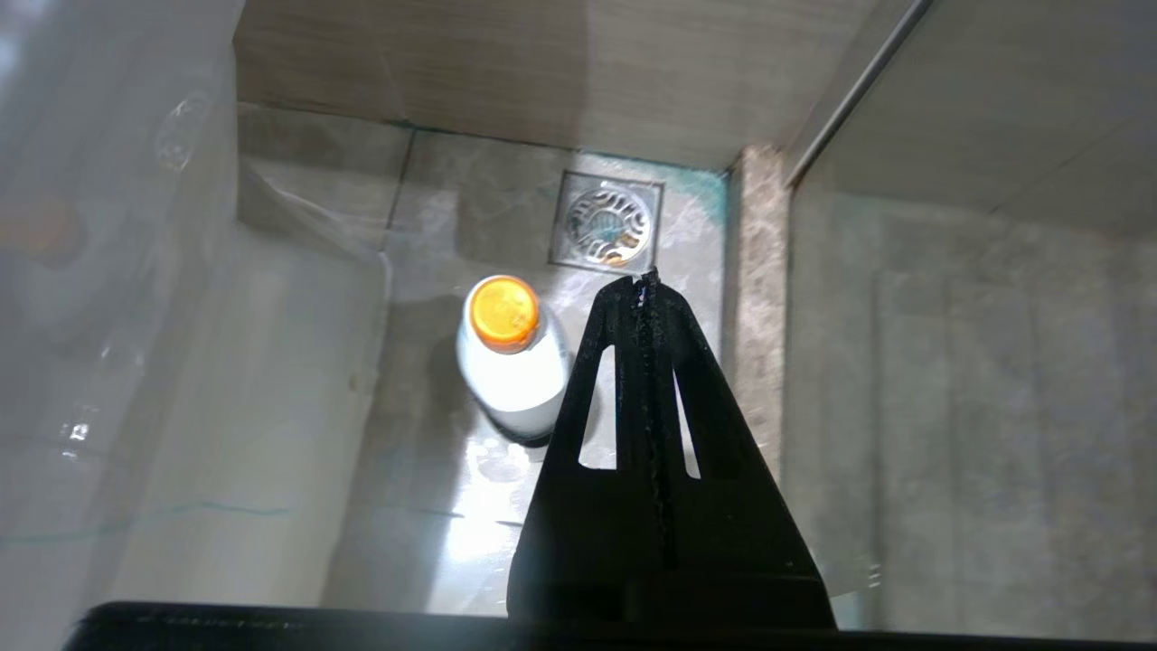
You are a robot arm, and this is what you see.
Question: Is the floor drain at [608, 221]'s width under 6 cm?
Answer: no

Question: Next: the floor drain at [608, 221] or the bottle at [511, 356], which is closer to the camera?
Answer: the bottle

